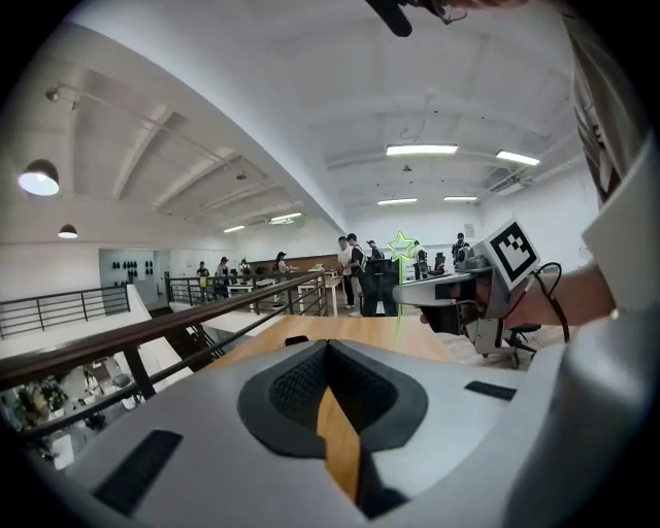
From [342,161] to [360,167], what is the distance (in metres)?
0.523

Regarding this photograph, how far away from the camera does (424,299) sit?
16.2 centimetres

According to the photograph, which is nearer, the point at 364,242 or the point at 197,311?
the point at 197,311

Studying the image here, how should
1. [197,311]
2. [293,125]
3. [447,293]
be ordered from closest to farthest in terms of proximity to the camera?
1. [447,293]
2. [197,311]
3. [293,125]

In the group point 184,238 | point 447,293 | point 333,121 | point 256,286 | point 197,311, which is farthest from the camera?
point 184,238

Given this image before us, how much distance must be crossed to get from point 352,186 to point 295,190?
3.119m

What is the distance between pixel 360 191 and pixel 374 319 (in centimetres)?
474.8

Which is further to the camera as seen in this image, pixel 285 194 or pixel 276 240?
pixel 276 240

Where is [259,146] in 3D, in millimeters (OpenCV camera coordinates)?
(-557, -942, 1016)

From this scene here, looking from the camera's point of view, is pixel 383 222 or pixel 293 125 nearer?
pixel 293 125

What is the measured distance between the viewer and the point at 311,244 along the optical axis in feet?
19.002

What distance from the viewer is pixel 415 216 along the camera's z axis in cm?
513.7

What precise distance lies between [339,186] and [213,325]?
5110 mm

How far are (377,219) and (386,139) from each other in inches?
118.53

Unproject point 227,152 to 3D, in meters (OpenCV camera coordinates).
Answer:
(-1.917, -2.119, 2.256)

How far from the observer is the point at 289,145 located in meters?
1.511

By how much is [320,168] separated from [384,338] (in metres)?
3.102

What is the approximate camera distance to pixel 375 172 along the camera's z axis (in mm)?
3732

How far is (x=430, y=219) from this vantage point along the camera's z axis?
5.037m

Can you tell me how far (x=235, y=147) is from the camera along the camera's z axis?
37.61 inches

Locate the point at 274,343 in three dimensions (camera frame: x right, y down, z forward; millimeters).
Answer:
(-283, 422, 741)

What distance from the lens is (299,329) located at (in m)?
0.920

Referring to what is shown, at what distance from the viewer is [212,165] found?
254.6 cm
